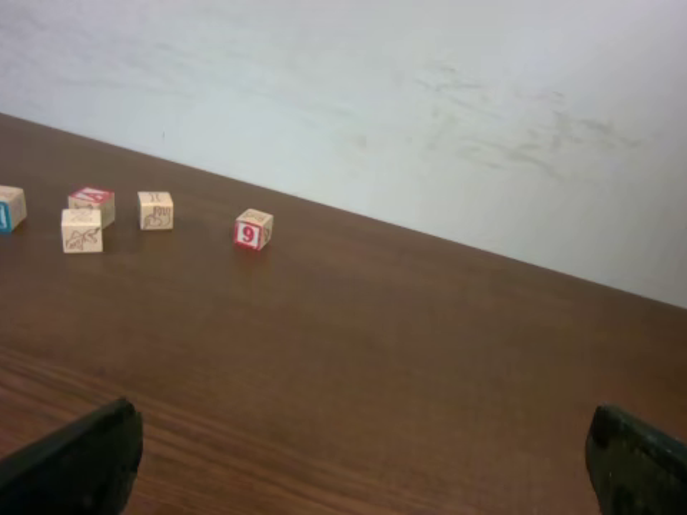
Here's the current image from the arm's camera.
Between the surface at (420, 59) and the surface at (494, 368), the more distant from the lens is the surface at (420, 59).
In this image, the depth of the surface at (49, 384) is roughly 29.8 cm.
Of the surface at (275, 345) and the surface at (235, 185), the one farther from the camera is the surface at (235, 185).
